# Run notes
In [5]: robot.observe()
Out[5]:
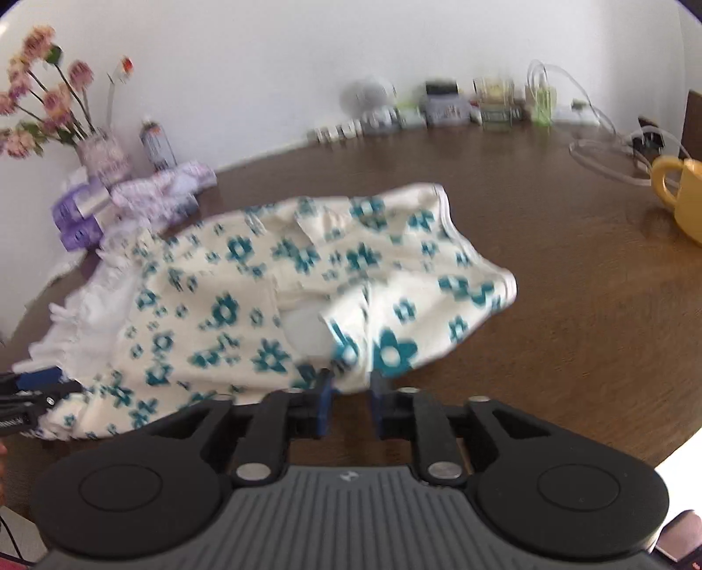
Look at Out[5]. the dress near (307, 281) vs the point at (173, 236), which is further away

point at (173, 236)

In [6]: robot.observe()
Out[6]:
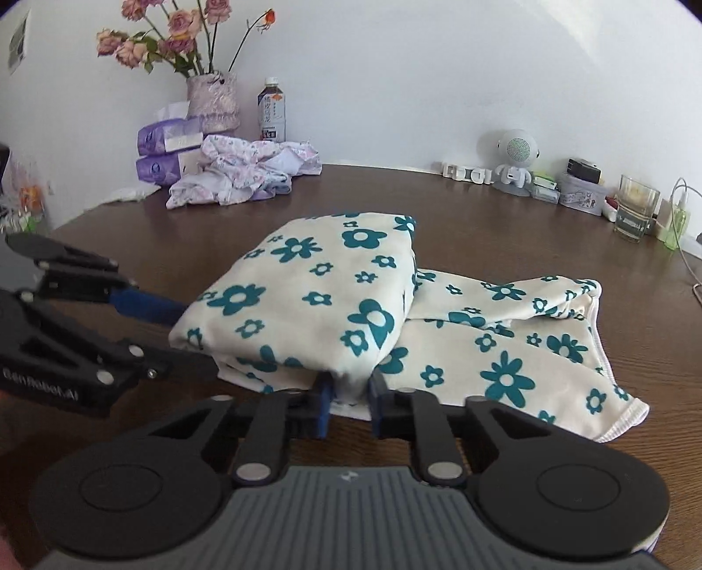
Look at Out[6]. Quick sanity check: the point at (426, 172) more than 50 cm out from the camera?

Yes

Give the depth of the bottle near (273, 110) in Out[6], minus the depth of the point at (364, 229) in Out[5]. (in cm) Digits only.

31.3

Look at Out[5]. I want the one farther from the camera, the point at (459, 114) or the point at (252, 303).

point at (459, 114)

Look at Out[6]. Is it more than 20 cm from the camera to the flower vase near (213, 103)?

Yes

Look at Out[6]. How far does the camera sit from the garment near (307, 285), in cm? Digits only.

18.2

